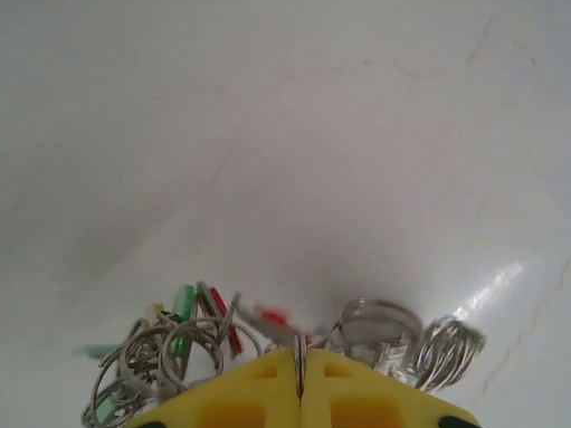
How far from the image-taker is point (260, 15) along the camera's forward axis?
24.4cm

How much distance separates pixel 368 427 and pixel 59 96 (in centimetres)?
22.4

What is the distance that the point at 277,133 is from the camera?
0.789 feet

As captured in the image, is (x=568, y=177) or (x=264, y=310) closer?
(x=264, y=310)

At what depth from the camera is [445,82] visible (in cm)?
25.5

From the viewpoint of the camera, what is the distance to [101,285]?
0.735 feet

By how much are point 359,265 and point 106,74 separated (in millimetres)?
169

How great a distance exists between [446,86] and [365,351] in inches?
6.24

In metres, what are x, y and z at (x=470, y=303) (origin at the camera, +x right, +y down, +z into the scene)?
(0.106, 0.051, 0.248)

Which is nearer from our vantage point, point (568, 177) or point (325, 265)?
point (325, 265)

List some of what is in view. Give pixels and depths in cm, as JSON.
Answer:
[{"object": "keys", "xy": [198, 320], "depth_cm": 21.4}]

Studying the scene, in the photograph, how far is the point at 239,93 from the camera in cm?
23.9

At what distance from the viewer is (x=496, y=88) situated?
0.850 ft

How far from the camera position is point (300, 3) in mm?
247

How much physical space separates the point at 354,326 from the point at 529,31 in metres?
0.209

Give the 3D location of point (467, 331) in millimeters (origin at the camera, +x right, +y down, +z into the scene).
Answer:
(103, 66, 245)

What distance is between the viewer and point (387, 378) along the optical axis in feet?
0.252
